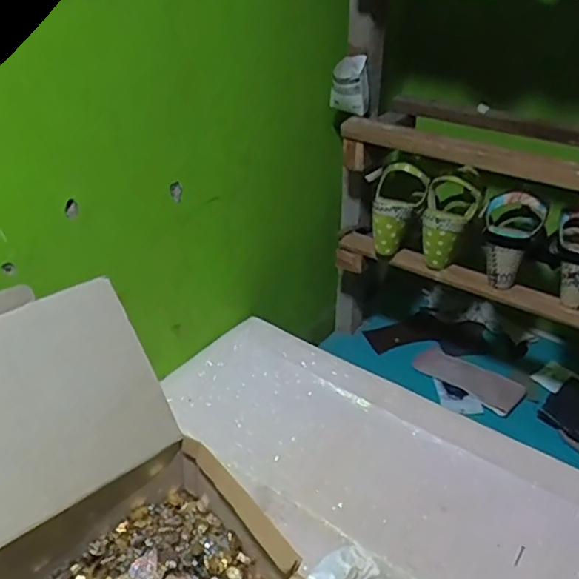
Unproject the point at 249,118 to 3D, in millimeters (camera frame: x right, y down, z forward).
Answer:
(-60, -254, 863)

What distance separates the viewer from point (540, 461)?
0.710 meters

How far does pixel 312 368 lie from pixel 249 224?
0.860 ft

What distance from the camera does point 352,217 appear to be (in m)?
0.996

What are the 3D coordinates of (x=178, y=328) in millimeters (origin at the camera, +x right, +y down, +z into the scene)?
(-157, 55, 825)

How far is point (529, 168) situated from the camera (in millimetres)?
692

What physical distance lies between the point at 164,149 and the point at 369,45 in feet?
1.099

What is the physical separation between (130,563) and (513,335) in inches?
32.80

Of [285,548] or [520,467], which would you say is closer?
[285,548]

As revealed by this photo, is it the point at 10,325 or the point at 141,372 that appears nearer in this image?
the point at 10,325

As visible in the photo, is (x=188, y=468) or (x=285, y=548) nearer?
(x=285, y=548)

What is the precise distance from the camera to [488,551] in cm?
62.8

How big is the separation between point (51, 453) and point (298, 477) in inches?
11.44

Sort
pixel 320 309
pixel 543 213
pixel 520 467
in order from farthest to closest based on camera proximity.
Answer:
pixel 320 309, pixel 543 213, pixel 520 467

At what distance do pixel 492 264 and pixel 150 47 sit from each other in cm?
51.3

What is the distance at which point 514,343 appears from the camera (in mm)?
1112

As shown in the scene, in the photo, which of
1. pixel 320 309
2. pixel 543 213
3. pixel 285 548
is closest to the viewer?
pixel 285 548

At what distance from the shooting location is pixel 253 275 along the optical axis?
3.136ft

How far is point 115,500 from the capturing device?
602mm

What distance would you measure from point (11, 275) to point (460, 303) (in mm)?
854

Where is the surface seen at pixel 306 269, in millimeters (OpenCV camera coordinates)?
(29, -34, 1020)

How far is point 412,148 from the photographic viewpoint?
78.3 centimetres

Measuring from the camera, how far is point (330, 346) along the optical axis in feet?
3.603
